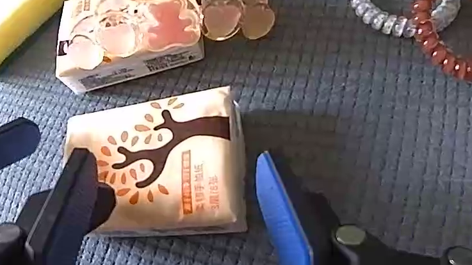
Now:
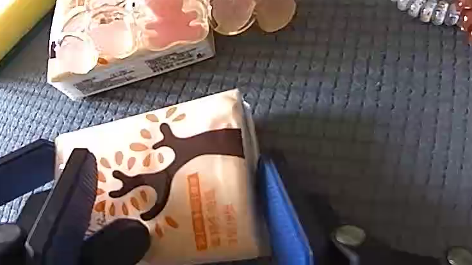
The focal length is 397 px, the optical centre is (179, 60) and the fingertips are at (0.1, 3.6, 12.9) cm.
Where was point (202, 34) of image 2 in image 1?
[194, 38]
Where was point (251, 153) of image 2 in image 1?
[237, 139]
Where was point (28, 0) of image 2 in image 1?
[36, 4]
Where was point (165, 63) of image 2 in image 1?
[160, 63]
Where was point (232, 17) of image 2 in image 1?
[220, 25]
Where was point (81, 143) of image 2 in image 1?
[87, 128]
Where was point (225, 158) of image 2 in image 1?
[214, 139]
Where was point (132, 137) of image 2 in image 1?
[137, 120]
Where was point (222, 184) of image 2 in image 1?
[210, 159]
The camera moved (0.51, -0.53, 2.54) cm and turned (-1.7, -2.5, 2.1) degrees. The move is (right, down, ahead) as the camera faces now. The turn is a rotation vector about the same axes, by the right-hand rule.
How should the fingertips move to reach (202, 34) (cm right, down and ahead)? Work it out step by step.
Same point in image 1: (194, 38)
Lens distortion: small
With the camera's turn undone = (194, 38) rotated by (1.7, 2.5, -2.1) degrees = (210, 25)
Shift in y = 25 − 34 = -9 px, too small to triangulate
Estimated depth ≈ 14.3 cm
Right of the camera = (x − centre x) × depth ÷ focal length = (202 − 179) × 14.3 ÷ 397 = 0.8 cm
Down from the camera = (y − centre y) × depth ÷ focal length = (34 − 60) × 14.3 ÷ 397 = -0.9 cm
From the fingertips = (right, down, depth) − fingertips = (0.8, -0.9, 14.3) − (0.1, 3.6, 12.9) = (0.7, -4.5, 1.4) cm
Between the fingers? no
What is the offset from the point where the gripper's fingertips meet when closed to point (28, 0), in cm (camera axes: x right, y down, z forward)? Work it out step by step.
Same point in image 1: (36, 4)
Lens distortion: large, but it has little effect on this depth
With the camera's turn undone = (36, 4) rotated by (1.7, 2.5, -2.1) degrees = (53, -2)
Shift in x = 53 − 28 = 25 px
Pixels from centre = 53 − 179 = -126 px
Depth = (focal length × move right − pixels from centre × move ahead) ÷ shift = (397 × 0.51 − (-126) × 2.54) ÷ 25 = (202.47 − (-320.04)) ÷ 25 = 522.51 ÷ 25 = 20.9 cm
Right of the camera ≈ -8.4 cm
Down from the camera ≈ -3.3 cm
From the fingertips = (right, down, depth) − fingertips = (-8.4, -3.3, 20.9) − (0.1, 3.6, 12.9) = (-8.5, -6.9, 8.0) cm
Between the fingers? no
